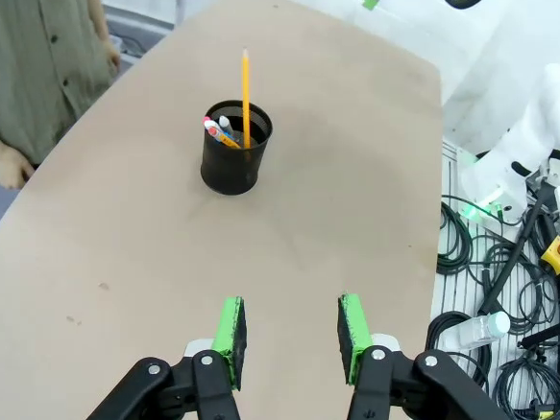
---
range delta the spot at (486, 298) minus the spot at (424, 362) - 53cm
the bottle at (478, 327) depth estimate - 49cm
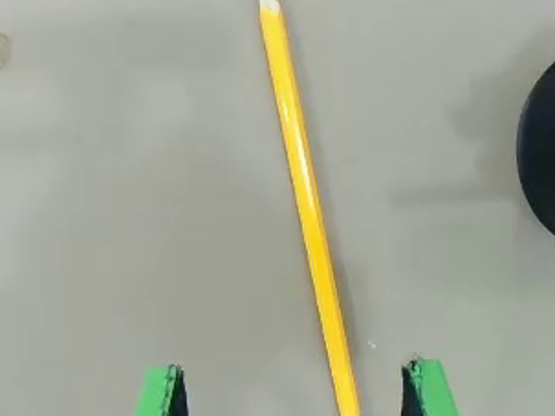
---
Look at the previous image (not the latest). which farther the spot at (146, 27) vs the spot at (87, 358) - the spot at (146, 27)
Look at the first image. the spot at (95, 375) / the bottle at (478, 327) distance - 57cm
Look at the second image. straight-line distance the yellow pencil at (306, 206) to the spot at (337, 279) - 3cm
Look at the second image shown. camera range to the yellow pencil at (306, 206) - 23cm
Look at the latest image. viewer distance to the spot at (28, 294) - 23cm
